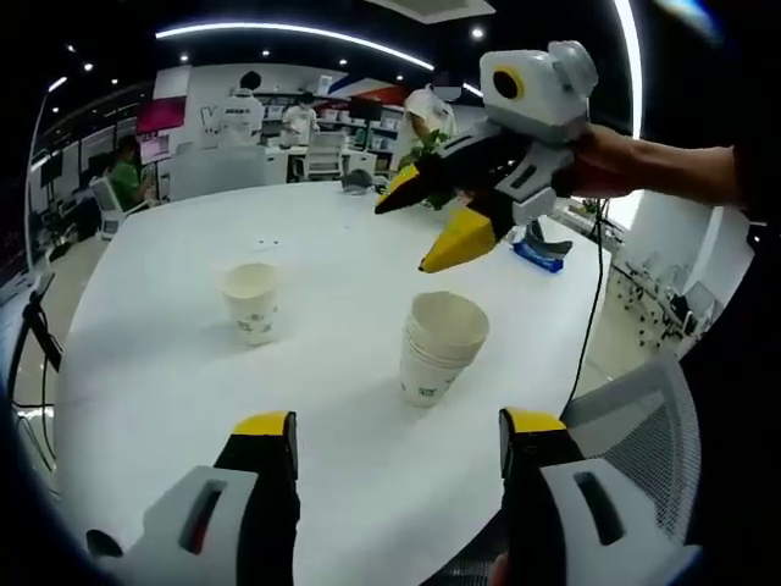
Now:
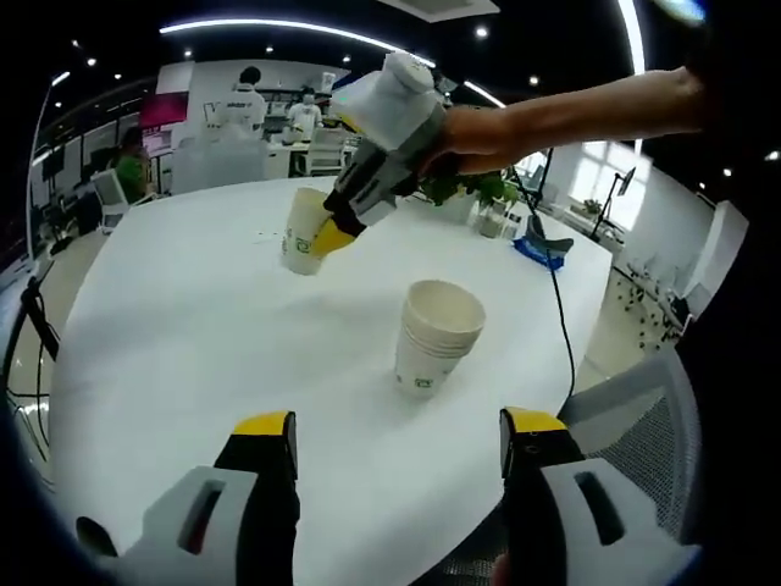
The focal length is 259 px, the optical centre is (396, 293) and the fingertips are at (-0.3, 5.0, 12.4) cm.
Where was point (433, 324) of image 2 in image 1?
[436, 336]
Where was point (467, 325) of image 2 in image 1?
[471, 336]
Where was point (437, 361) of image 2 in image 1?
[440, 372]
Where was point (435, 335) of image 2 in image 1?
[438, 346]
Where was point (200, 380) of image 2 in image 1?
[202, 389]
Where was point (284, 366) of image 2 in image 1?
[287, 375]
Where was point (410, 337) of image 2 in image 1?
[414, 348]
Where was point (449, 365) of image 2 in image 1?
[453, 375]
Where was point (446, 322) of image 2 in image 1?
[449, 334]
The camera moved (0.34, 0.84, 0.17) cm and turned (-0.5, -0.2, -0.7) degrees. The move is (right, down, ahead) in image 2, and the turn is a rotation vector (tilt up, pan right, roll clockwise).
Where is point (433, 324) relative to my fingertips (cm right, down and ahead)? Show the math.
Match in image 1: (436, 336)
Lens distortion: small
Corrected for the turn = (436, 336) rotated by (0.5, 0.2, 0.7) degrees = (436, 334)
Shift in y = 334 - 324 = 10 px
Pixels from centre = 334 - 293 = 41 px
Depth = (focal length · move down - pixels from centre · move ahead) / shift = (259 · 0.84 - 41 · 0.17) / 10 = (217.56 - 6.97) / 10 = 210.59 / 10 = 21.1 cm
Right of the camera = (x - centre x) · depth / focal length = (433 - 396) · 21.1 / 259 = 3.0 cm
Down from the camera = (y - centre y) · depth / focal length = (324 - 293) · 21.1 / 259 = 2.5 cm
Offset = (right, down, depth) - fingertips = (3.0, 2.5, 21.1) - (-0.3, 5.0, 12.4) = (3.3, -2.5, 8.7) cm
Would closing now pinch that exact spot? no
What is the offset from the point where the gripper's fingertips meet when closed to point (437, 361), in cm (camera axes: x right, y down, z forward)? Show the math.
Match in image 1: (440, 372)
Lens distortion: small
Corrected for the turn = (440, 372) rotated by (0.5, 0.2, 0.7) degrees = (440, 370)
Shift in y = 370 - 361 = 9 px, too small to triangulate
Estimated depth ≈ 22.1 cm
Right of the camera ≈ 3.6 cm
Down from the camera ≈ 6.1 cm
Offset = (right, down, depth) - fingertips = (3.6, 6.1, 22.1) - (-0.3, 5.0, 12.4) = (3.9, 1.1, 9.7) cm
Would closing now pinch that exact spot? no
